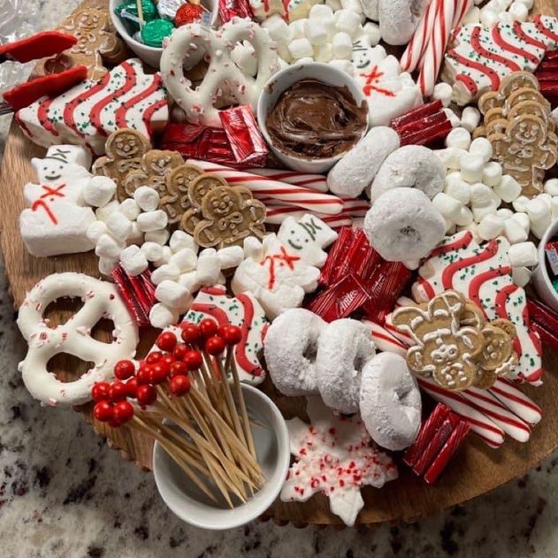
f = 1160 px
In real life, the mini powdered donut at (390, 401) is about 6 centimetres long.
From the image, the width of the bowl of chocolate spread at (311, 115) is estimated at 7 centimetres.
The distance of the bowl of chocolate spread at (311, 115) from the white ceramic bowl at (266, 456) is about 21 centimetres.
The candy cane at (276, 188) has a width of 1 centimetre.
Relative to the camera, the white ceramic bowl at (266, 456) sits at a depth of 67 centimetres.
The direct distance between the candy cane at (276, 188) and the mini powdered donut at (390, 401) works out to 15 centimetres.
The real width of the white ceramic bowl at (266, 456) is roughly 8 centimetres.
